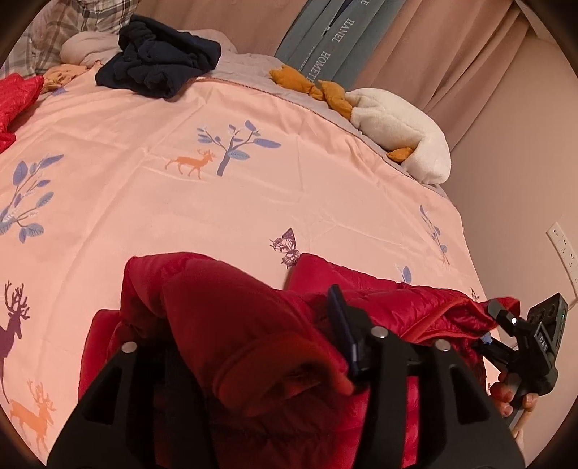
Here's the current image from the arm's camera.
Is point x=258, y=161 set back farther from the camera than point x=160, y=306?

yes

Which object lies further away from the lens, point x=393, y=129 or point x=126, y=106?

point x=393, y=129

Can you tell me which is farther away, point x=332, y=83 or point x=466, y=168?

point x=466, y=168

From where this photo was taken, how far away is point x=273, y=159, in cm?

38 cm

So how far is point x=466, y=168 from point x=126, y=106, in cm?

163 cm

